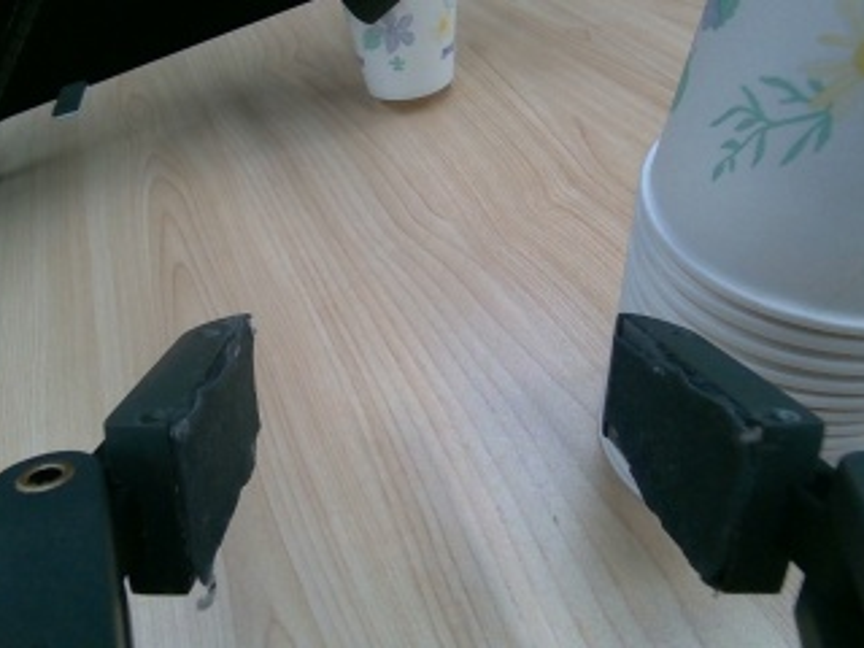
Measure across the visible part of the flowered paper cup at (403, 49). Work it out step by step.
Actual span ≈ 5.3 cm
Opposite edges: (357, 49), (452, 49)
Apparent span = 452 − 357 = 95 px
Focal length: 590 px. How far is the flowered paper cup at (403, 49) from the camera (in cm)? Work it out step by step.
Depth = focal length × actual span ÷ apparent span = 590 × 5.3 ÷ 95 = 32.9 cm
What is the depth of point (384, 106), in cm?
36.2
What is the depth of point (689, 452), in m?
0.07
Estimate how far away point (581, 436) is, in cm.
20.2
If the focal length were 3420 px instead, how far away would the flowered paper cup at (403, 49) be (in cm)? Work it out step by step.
Depth = focal length × actual span ÷ apparent span = 3420 × 5.3 ÷ 95 = 190.8 cm
